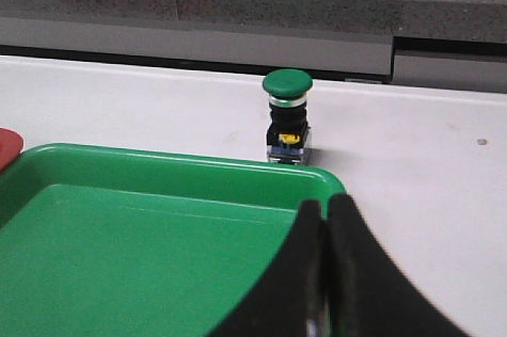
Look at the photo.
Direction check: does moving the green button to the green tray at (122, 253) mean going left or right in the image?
Left
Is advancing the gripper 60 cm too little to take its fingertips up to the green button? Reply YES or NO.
NO
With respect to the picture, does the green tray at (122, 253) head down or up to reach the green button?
Up
